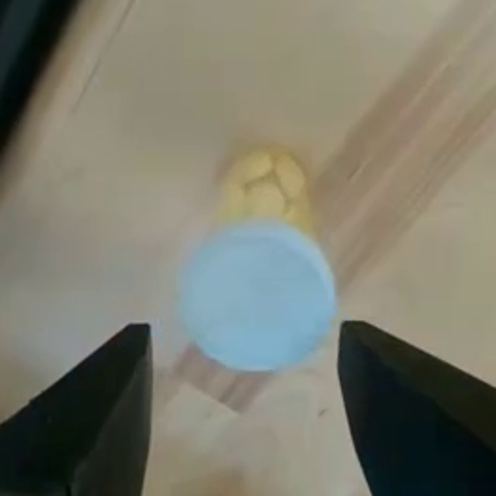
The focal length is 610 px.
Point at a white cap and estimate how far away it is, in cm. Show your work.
Pixel: (255, 289)
Endpoints: (180, 296), (334, 296)
Size in pixels = 334 - 180 = 154 px
Actual size: about 2.4 cm
Distance from the camera = focal length * actual size / size in pixels = 610 * 2.4 / 154 = 9.5 cm
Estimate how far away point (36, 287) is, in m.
0.179
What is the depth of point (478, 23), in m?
0.133
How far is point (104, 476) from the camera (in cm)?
6.8
